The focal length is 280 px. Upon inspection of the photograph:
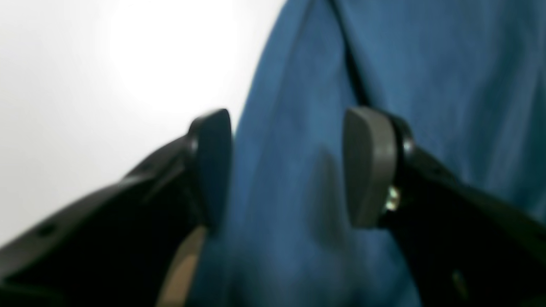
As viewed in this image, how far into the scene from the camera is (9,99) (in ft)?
0.39

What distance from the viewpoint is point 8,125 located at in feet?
0.39

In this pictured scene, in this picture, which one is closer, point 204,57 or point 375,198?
point 375,198

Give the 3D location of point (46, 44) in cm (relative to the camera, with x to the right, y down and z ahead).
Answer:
(-9.5, -4.6, 12.2)

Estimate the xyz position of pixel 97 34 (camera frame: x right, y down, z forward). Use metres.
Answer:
(-0.076, -0.052, 0.127)

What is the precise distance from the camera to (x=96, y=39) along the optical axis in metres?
0.13

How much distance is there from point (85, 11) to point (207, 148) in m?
0.09

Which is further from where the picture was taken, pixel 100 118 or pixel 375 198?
pixel 100 118

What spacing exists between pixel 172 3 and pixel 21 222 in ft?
0.37

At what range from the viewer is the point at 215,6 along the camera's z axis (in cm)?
14.0

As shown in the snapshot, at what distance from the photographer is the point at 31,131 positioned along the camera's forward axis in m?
0.12

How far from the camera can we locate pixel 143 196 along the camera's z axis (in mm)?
73

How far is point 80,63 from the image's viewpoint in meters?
0.12

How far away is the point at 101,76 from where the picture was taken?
126mm

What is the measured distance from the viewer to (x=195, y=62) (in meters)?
0.14

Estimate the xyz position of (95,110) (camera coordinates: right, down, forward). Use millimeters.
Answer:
(-76, -19, 125)

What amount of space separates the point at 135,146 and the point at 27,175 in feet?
0.13

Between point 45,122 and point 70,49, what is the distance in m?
0.03

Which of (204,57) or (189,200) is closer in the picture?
(189,200)

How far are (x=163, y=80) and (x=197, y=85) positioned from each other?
0.050 feet
